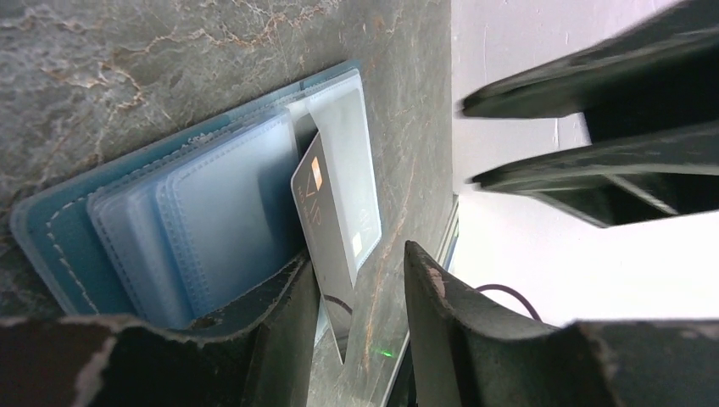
Can you tell if the spot at pixel x=2, y=241 is closer to the camera than the spot at pixel x=398, y=199?
yes

What's the distance to the spot at pixel x=685, y=253 from the camera position? Measure in cm. Tell me briefly.
I'd estimate 50.8 cm.

How far back from the lens is the spot at pixel x=260, y=85? Measure in cm. Tell me briefly.
12.7 cm, roughly.

does the spot at pixel x=133, y=268 sit further than 4 cm away from the lens
yes

Please estimate how far the spot at pixel x=260, y=85 lies from the spot at pixel x=133, y=268. Measure in cm. Tell me briefly.
Best guess: 7.5 cm.

What distance is the spot at pixel x=283, y=319 from the camera at? Measure in cm. Tell me briefly.
7.9 cm.

What is the direct line distance between the spot at pixel x=398, y=199 and the spot at pixel x=2, y=241? Measure in cm. Tell me briefly.
23.9 cm

Depth estimate for the spot at pixel x=359, y=364, please. Measure in cm. Tell me briefly.
I'd say 23.7 cm.

